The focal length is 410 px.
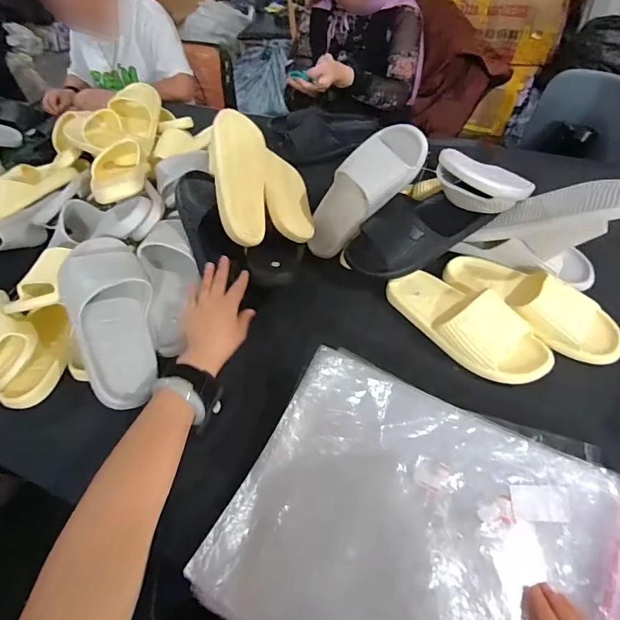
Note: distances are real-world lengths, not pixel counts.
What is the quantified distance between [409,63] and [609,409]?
1.024 m

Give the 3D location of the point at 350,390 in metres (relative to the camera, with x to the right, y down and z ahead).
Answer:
(0.051, 0.098, 0.519)

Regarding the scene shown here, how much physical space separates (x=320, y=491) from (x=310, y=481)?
0.049 ft

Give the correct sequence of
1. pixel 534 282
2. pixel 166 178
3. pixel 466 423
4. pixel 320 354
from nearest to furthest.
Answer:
pixel 466 423 → pixel 320 354 → pixel 534 282 → pixel 166 178

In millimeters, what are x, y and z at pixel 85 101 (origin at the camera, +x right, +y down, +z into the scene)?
(-709, -667, 1313)

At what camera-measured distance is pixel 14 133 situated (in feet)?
4.515

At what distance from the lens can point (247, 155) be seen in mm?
697

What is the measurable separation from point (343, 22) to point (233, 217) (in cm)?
91.6

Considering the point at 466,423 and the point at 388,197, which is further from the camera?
the point at 388,197

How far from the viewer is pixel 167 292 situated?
0.694 metres

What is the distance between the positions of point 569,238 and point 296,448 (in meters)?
0.494

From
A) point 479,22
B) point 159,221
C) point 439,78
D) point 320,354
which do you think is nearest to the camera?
point 320,354

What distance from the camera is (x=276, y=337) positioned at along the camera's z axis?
2.058 ft

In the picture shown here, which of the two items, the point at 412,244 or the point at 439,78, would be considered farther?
the point at 439,78

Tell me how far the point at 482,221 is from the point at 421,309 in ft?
0.594

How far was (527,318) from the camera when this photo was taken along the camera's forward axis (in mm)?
583

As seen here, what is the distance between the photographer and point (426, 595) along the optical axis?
1.324 feet

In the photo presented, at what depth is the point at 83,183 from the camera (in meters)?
0.809

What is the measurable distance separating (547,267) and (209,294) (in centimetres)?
52.5

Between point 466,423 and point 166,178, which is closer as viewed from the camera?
point 466,423

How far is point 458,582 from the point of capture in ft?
1.351

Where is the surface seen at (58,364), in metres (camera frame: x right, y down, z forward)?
(-0.379, 0.079, 0.646)

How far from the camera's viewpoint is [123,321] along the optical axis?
62.3 centimetres
